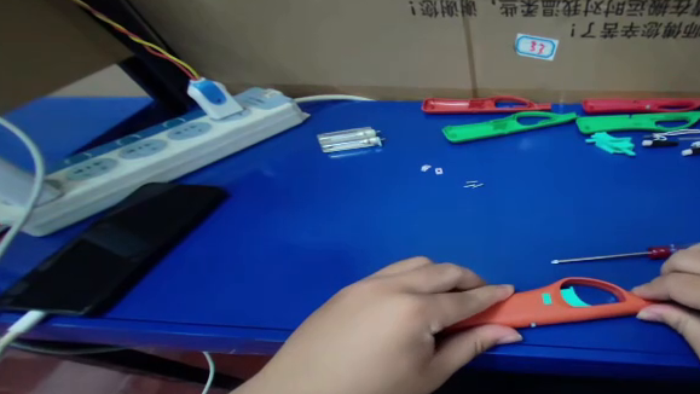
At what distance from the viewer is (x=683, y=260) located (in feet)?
0.54

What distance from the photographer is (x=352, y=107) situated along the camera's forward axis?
0.53 meters

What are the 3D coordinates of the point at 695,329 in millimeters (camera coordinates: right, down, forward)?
(184, 95, 154)

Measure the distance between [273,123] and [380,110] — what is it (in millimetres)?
116

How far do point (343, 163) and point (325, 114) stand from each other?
0.411 ft

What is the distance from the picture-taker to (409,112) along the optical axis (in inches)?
19.34

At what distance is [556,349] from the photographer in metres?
0.20

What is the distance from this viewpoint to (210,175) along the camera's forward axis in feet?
1.54

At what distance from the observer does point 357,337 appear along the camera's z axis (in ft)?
0.58

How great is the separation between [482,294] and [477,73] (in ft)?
1.20

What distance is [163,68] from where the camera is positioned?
0.61 m

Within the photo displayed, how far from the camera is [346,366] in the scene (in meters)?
0.17

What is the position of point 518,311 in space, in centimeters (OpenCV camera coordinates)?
(9.8, 9.2, 21.4)

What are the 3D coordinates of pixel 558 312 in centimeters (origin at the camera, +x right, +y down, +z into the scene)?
(12.2, 9.3, 20.5)

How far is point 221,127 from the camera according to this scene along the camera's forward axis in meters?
0.49
